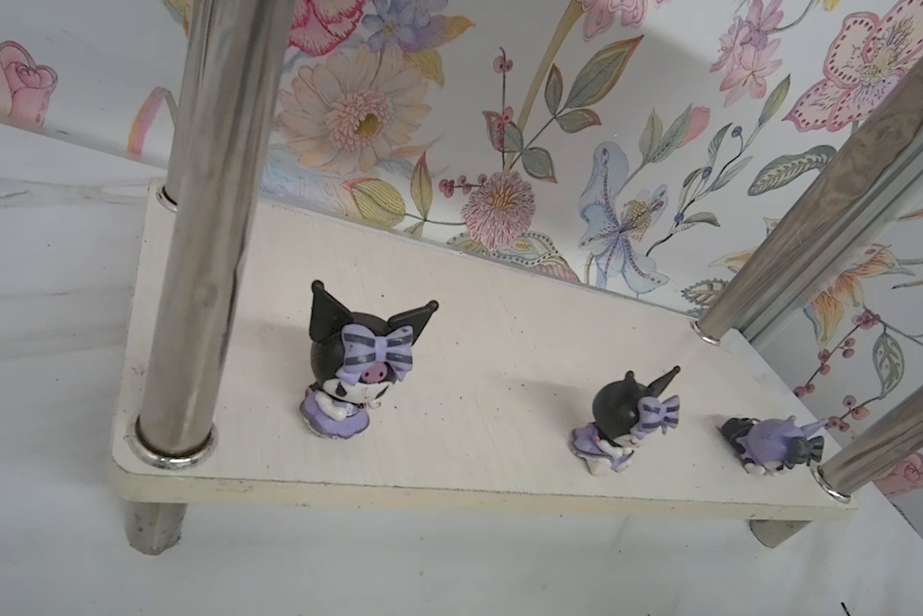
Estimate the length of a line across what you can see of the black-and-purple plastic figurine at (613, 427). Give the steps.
Physical size ≈ 6.1 cm
Edges: (577, 456), (670, 382)
Size in pixels = √((670 − 577)² + (456 − 382)²) = 119 px
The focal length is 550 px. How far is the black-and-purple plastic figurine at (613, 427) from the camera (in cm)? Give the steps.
Distance = focal length × physical size / size in pixels = 550 × 6.1 / 119 = 28.2 cm
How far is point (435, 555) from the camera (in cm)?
30.1
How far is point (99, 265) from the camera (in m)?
0.344
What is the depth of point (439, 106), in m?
0.522
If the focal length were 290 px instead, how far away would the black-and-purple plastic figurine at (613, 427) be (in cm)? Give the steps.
Distance = focal length × physical size / size in pixels = 290 × 6.1 / 119 = 14.9 cm
